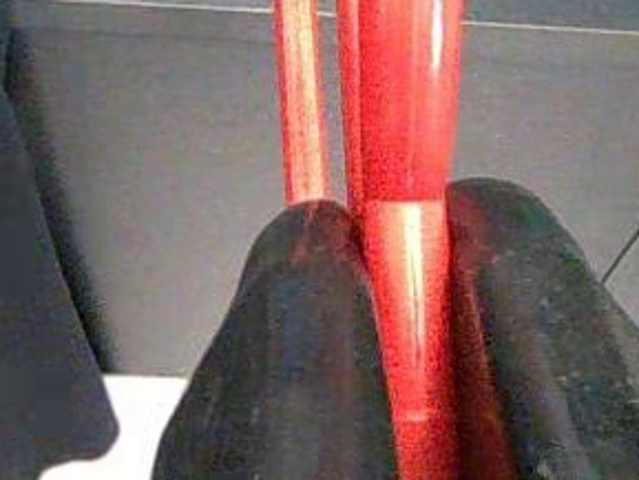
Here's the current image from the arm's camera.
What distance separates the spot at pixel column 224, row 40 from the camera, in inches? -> 14 inches
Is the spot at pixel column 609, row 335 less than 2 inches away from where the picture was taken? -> no
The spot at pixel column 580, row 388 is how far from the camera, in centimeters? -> 6 centimeters
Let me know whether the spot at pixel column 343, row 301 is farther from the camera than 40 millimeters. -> yes
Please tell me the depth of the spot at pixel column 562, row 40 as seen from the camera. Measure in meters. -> 0.38 meters
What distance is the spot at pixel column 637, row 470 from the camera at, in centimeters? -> 6 centimeters
